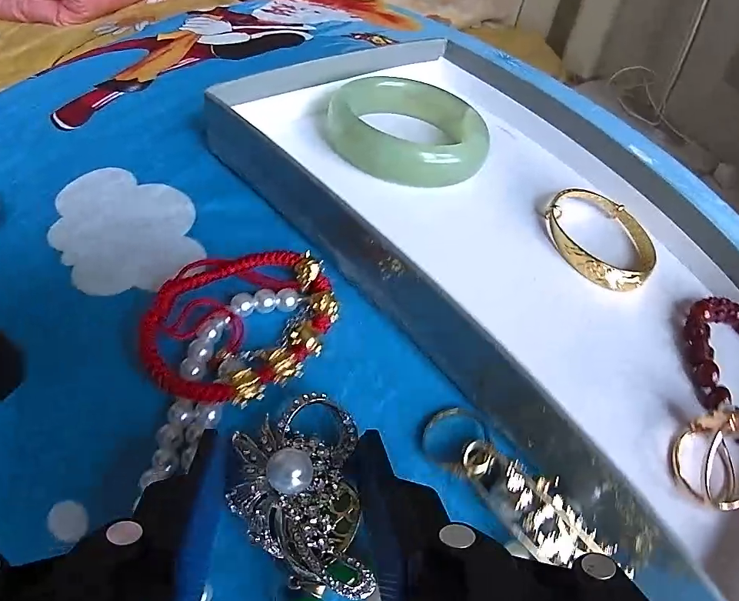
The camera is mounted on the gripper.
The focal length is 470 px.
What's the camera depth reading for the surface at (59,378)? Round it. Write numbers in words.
thirteen centimetres
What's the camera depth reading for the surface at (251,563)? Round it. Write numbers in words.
eleven centimetres
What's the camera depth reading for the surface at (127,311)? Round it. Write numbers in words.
fifteen centimetres
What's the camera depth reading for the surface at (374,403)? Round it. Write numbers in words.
fourteen centimetres
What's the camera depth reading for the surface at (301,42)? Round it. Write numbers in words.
thirty centimetres
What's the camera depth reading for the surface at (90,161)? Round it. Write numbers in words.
nineteen centimetres
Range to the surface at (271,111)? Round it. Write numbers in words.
twenty-one centimetres
